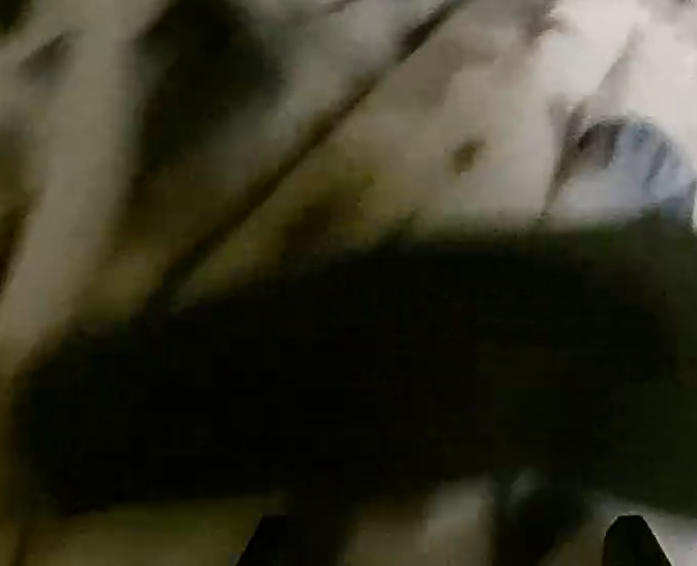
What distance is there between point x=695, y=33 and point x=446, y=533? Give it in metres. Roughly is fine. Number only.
0.15
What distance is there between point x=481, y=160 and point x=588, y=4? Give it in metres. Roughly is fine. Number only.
0.06
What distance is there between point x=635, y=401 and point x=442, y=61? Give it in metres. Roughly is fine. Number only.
0.08
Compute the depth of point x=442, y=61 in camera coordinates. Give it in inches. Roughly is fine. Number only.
5
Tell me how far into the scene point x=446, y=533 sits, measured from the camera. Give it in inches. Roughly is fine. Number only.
4
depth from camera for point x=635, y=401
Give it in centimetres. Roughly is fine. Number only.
11
